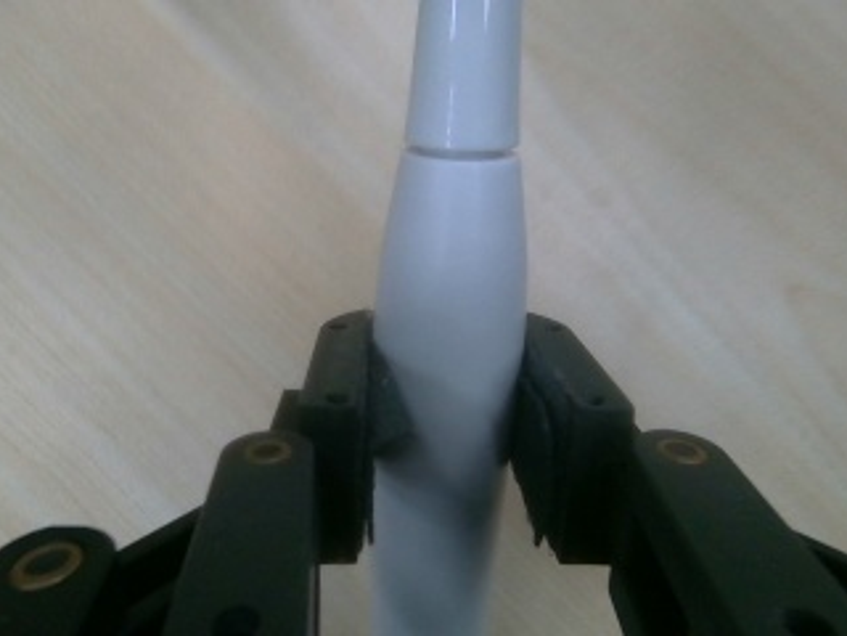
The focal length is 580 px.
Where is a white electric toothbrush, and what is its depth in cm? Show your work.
Position in the image: (451, 308)
Edge pixels: (377, 318), (525, 318)
Span in pixels = 525 - 377 = 148 px
Actual span ≈ 2.2 cm
Distance from the camera = focal length · actual span / span in pixels = 580 · 2.2 / 148 = 8.6 cm
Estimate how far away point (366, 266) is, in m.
0.157
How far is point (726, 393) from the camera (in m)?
0.153
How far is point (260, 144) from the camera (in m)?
0.158
